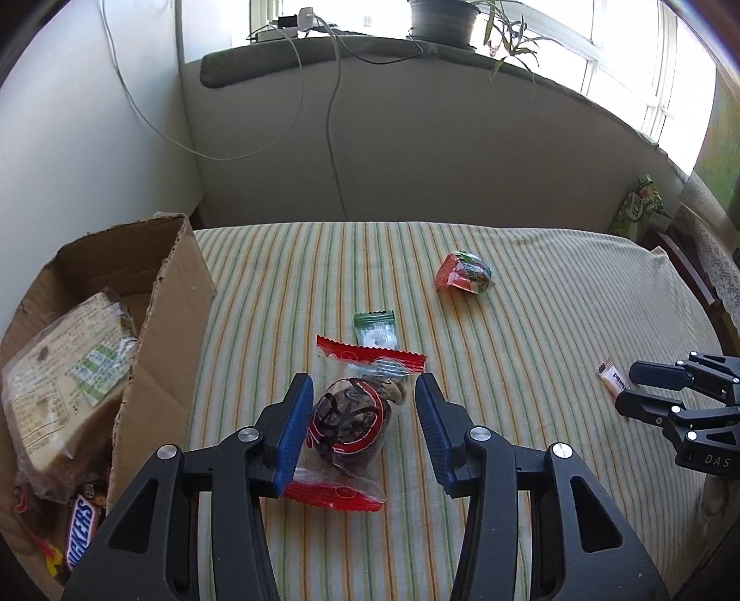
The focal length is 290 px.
Checking: how far is the spot at pixel x=603, y=388 from my camera right now?
144 mm.
Not the pixel distance, the real one: how far is the spot at pixel x=258, y=409 from the spot at pixel x=513, y=438?
139 mm.
I need the depth offset of the spot at pixel x=279, y=102 relative to the spot at pixel x=572, y=396, please.
263 mm.
What is the depth value of the spot at pixel x=513, y=438?
129 mm.
How far are the spot at pixel x=201, y=420 and the spot at pixel x=603, y=388 from each other?
261 mm.
Would the spot at pixel x=258, y=409 be farther from the viewpoint than the spot at pixel x=354, y=538?
Yes.
